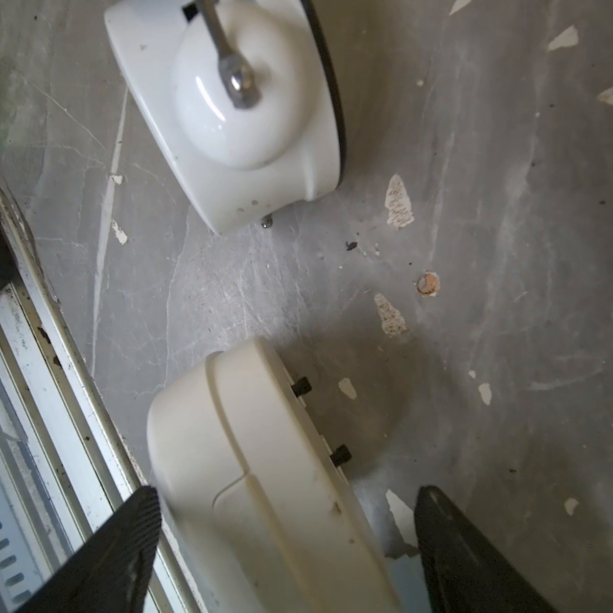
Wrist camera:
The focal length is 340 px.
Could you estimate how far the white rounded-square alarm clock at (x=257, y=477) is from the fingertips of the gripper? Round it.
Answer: 0.02 meters
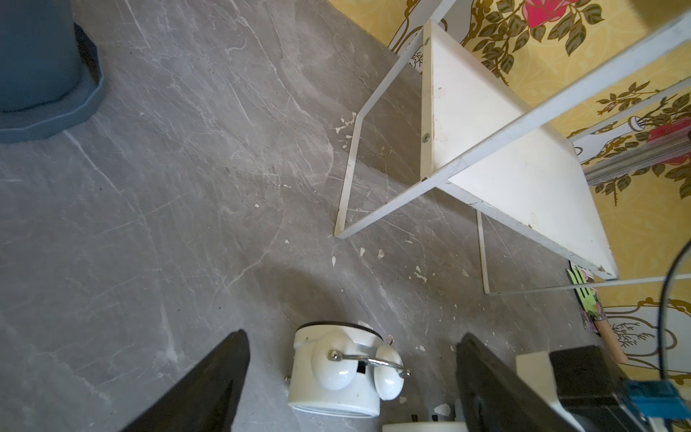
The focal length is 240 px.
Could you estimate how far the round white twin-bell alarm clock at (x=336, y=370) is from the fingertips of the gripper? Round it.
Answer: 0.08 meters
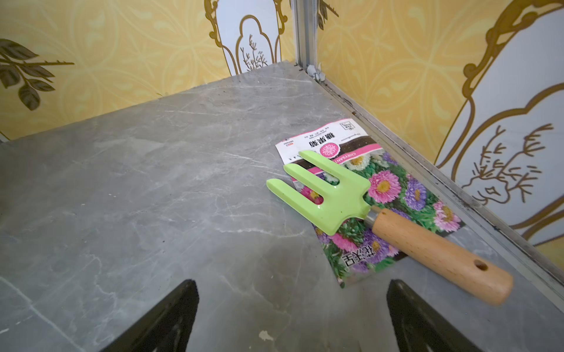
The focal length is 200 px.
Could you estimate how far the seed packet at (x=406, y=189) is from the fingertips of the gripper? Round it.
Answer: 0.16 meters
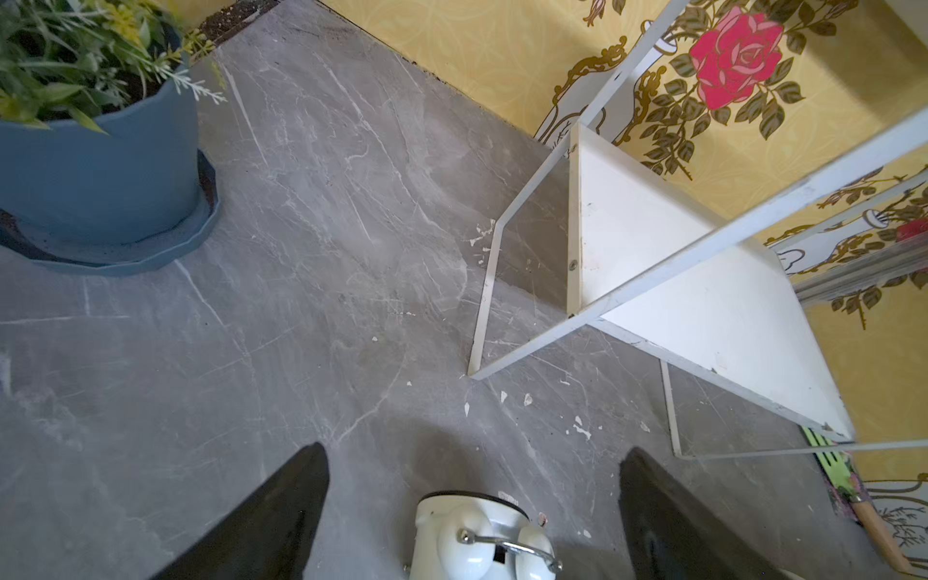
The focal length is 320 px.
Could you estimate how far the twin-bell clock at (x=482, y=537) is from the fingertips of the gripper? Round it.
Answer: 0.11 meters
